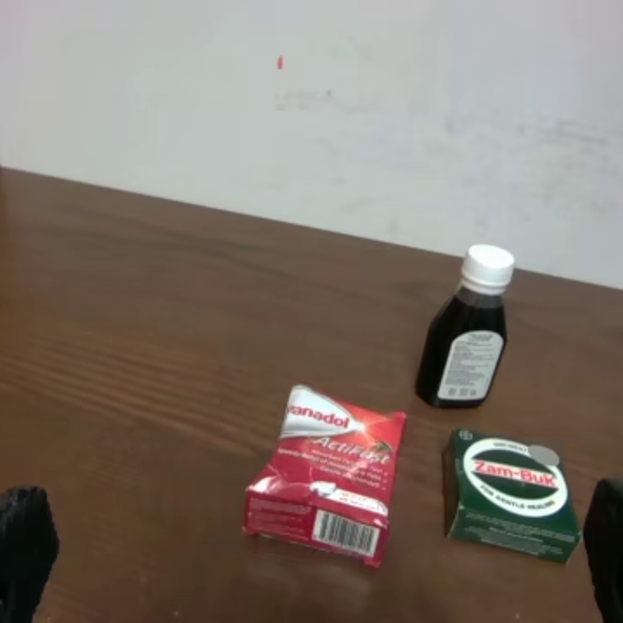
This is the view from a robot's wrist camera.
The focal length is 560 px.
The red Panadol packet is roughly 61 mm across.
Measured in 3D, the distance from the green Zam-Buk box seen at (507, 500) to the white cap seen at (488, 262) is 135 mm.
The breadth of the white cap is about 28 mm.
